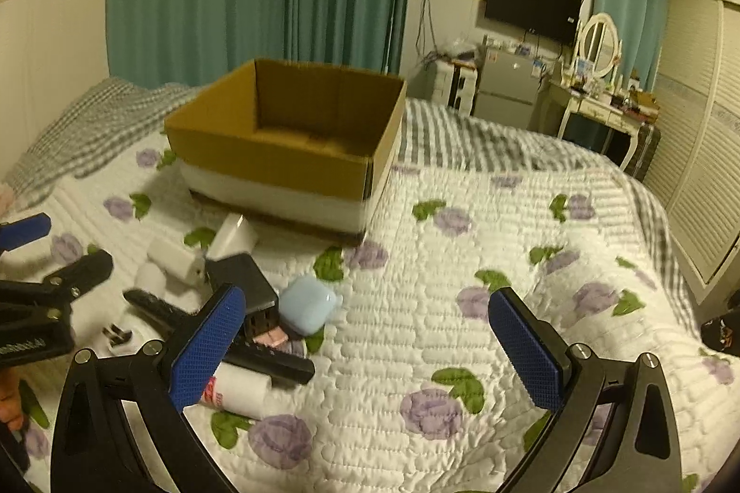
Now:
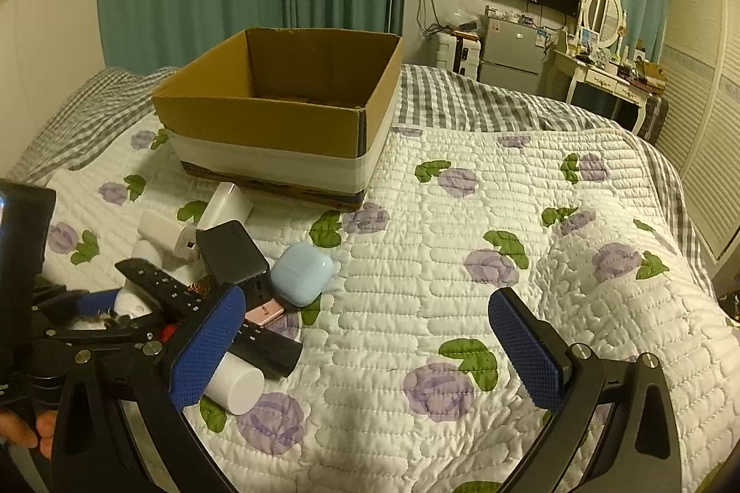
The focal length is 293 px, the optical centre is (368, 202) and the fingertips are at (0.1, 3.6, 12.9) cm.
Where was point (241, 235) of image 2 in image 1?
[250, 267]
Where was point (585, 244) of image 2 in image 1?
[567, 282]
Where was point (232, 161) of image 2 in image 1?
[240, 194]
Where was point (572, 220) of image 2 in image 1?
[557, 258]
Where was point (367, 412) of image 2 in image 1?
[368, 431]
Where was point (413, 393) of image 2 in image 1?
[408, 414]
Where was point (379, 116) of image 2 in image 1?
[383, 161]
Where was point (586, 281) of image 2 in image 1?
[567, 316]
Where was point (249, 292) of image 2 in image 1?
[258, 320]
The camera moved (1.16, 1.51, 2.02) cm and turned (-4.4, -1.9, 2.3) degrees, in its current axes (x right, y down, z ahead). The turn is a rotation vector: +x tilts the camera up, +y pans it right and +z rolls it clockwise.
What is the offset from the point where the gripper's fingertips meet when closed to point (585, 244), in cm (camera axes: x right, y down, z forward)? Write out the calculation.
Match in image 1: (567, 282)
Lens distortion: too large to triangulate
Depth ≈ 19.9 cm
Right of the camera ≈ 18.6 cm
Down from the camera ≈ 3.6 cm
Offset = (right, down, depth) - fingertips = (18.6, 3.6, 19.9) - (0.1, 3.6, 12.9) = (18.5, 0.0, 7.0) cm
Between the fingers? no
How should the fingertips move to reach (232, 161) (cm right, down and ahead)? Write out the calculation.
Match in image 1: (240, 194)
Lens distortion: too large to triangulate
Depth ≈ 25.1 cm
Right of the camera ≈ -12.8 cm
Down from the camera ≈ -3.8 cm
Offset = (right, down, depth) - fingertips = (-12.8, -3.8, 25.1) - (0.1, 3.6, 12.9) = (-12.9, -7.4, 12.2) cm
Between the fingers? no
